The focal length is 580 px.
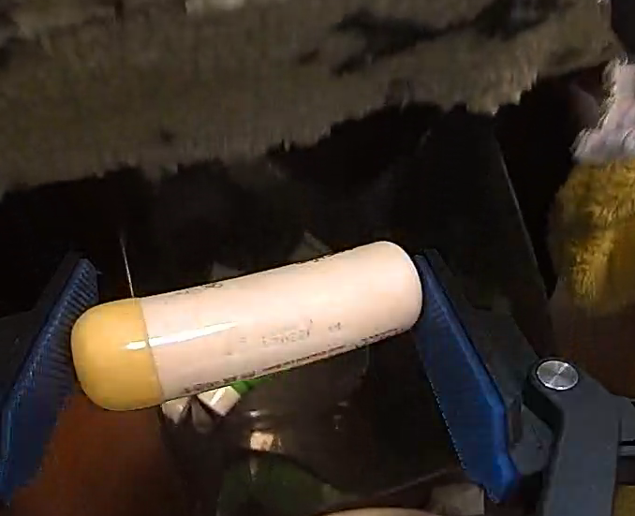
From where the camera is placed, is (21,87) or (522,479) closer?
(522,479)

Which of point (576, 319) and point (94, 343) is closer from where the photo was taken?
point (94, 343)

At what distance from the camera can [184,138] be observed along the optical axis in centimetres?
19.3

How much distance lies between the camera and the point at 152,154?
196mm

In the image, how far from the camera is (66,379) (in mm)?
99

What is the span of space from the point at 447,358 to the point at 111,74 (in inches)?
4.30

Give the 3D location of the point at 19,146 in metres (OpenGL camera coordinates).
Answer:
(-0.091, 0.031, -0.157)

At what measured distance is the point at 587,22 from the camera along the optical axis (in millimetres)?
201

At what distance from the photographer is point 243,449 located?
422 millimetres

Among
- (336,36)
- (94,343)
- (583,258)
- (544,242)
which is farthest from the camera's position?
(544,242)

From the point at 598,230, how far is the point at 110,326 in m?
0.370

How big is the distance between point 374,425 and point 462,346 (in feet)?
1.203

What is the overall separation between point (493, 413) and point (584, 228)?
35.3 centimetres

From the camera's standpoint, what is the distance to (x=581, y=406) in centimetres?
7.7

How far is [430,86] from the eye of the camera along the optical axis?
214mm

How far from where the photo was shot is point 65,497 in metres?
0.378

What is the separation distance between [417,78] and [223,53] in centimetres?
8.6

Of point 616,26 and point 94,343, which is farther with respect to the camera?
point 616,26

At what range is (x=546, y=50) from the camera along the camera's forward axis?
20.3cm

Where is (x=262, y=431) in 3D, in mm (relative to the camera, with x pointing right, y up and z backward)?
(-39, -135, -430)

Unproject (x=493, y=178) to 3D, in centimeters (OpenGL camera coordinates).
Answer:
(10.1, 4.2, -31.9)

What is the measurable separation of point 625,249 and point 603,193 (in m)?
0.043

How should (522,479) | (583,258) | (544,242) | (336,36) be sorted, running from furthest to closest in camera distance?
(544,242), (583,258), (336,36), (522,479)
